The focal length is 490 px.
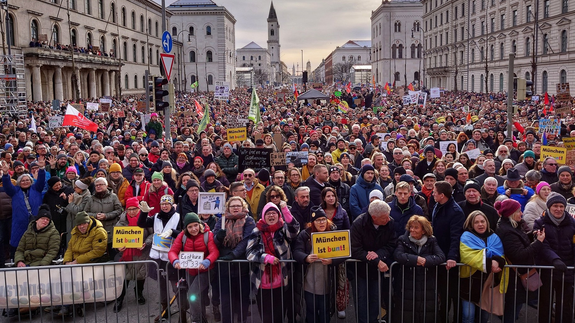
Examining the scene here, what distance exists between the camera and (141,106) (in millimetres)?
24533

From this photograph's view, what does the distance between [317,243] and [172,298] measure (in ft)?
8.26

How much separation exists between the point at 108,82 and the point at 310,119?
134 ft

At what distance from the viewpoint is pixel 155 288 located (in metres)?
7.51

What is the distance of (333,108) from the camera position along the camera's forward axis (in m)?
26.2

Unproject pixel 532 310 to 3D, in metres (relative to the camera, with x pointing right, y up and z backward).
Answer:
(3.26, -1.98, -6.44)

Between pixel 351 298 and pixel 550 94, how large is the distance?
47023mm

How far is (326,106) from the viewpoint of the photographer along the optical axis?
29542 mm

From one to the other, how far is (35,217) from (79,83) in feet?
141

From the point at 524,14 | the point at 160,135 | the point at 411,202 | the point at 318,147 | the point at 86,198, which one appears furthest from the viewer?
the point at 524,14

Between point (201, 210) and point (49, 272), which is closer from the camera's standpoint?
point (49, 272)

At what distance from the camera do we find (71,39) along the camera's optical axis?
39931mm

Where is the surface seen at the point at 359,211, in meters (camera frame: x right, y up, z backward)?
(1.07, -0.75, -7.20)

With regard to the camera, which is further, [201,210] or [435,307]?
[201,210]

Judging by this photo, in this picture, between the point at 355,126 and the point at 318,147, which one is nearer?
the point at 318,147

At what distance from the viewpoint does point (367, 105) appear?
104 feet

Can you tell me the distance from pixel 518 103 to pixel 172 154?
92.2ft

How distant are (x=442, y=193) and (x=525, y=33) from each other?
5210 cm

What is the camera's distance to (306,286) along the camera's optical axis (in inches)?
225

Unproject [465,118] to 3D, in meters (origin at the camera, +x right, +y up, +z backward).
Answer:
(7.35, 1.78, -19.93)

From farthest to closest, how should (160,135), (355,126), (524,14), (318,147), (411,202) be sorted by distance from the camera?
(524,14) > (160,135) > (355,126) > (318,147) > (411,202)

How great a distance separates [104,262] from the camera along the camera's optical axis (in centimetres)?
659

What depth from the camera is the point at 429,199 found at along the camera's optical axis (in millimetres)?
7169
